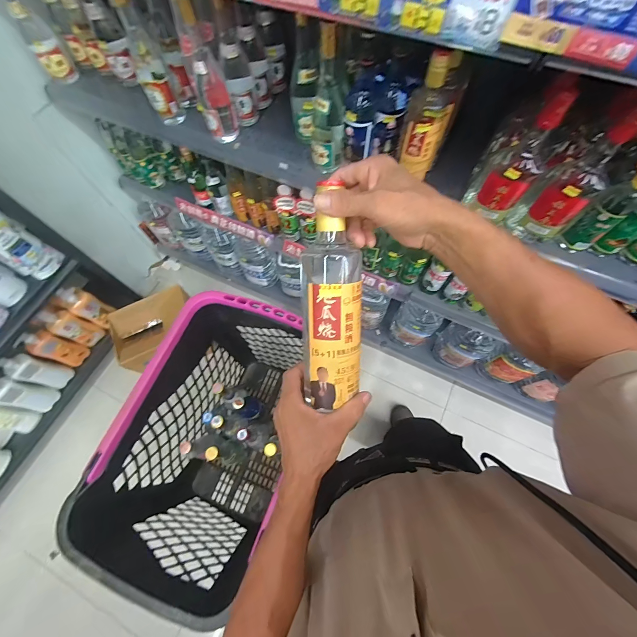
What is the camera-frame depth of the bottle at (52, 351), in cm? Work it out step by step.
Edges: (23, 337), (84, 361)
Actual size across the line of sight ≈ 25.7 cm
Size in pixels = √((84 - 23)² + (361 - 337)²) = 66 px
Focal length ≈ 300 px
Distance = focal length × actual size / size in pixels = 300 × 25.7 / 66 = 116.8 cm
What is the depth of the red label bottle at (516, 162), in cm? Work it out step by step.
Edges: (578, 92), (476, 211)
Actual size across the line of sight ≈ 28.1 cm
Size in pixels = √((578 - 476)² + (211 - 92)²) = 157 px
Distance = focal length × actual size / size in pixels = 300 × 28.1 / 157 = 53.7 cm
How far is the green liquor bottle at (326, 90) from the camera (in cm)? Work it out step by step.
Edges: (331, 23), (325, 174)
Actual size across the line of sight ≈ 30.3 cm
Size in pixels = √((331 - 325)² + (174 - 23)²) = 151 px
Distance = focal length × actual size / size in pixels = 300 × 30.3 / 151 = 60.2 cm
